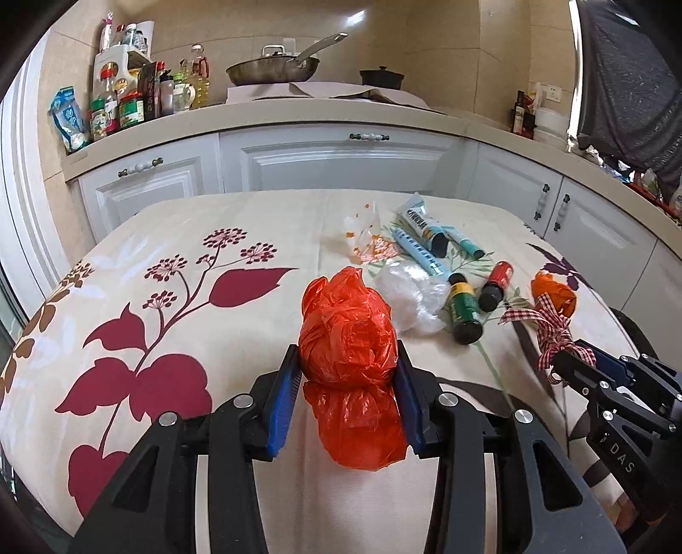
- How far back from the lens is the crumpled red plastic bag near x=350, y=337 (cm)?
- Roughly 9.4 centimeters
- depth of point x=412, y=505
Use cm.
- Roughly 9.3 centimeters
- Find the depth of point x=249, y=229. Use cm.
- Roughly 31.3 centimeters
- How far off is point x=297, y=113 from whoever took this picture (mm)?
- Roughly 513 millimeters
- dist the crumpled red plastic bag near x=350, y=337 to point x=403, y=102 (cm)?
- Roughly 84.7 centimeters
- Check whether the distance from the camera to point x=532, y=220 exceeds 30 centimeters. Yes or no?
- Yes
